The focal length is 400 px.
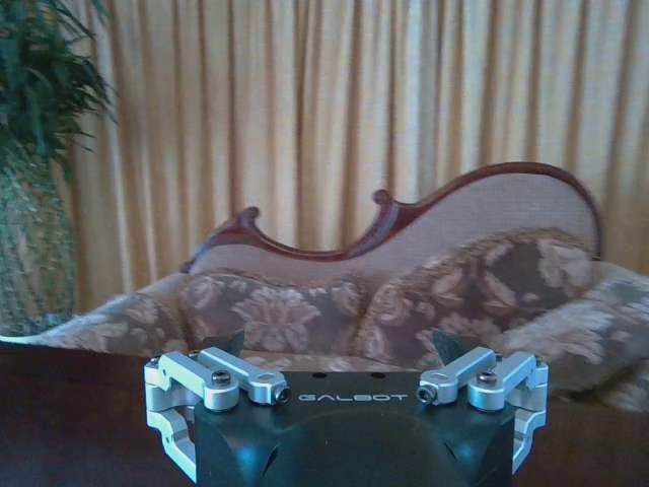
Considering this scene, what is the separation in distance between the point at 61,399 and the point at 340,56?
2010 millimetres

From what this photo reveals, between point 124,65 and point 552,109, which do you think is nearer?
point 552,109

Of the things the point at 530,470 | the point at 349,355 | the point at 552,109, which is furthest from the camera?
the point at 552,109

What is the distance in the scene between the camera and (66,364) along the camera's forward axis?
0.527m

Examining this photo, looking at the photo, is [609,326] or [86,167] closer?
[609,326]

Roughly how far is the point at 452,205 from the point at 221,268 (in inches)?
37.04

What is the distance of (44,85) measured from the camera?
163.6 centimetres

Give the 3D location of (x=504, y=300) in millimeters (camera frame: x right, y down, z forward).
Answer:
(593, 176, 1271)

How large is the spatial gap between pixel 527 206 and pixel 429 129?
2.485ft

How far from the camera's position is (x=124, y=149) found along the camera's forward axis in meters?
2.365

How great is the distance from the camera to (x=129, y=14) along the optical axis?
2.206 metres

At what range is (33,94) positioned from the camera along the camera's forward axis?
1.602 meters

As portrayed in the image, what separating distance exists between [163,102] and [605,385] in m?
2.367

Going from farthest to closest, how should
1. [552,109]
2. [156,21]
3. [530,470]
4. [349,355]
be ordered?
[156,21]
[552,109]
[349,355]
[530,470]

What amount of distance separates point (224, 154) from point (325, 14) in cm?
90.9

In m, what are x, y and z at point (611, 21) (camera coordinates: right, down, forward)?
(1.329, -1.021, 1.796)

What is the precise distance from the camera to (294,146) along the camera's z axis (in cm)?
214.2

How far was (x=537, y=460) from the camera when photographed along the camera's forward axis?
0.347m

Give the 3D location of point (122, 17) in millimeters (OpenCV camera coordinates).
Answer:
(-1114, -1287, 2215)

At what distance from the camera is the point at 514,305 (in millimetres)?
1261

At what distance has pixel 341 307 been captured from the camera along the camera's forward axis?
1454mm

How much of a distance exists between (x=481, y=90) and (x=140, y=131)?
189.5 cm

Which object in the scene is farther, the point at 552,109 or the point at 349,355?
the point at 552,109
